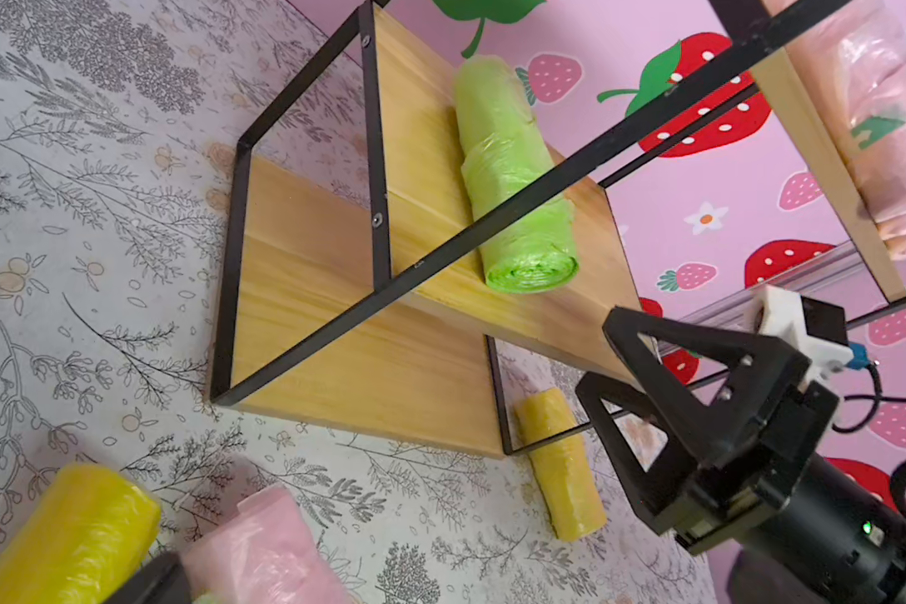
The z-distance from the camera to the green roll seen at (531, 256) is 29.8 centimetres.
The gap from the gripper tips to the yellow plastic roll seen at (77, 551) is around 22.7 centimetres.
To line up with the green roll seen at (531, 256), the gripper must shift right.
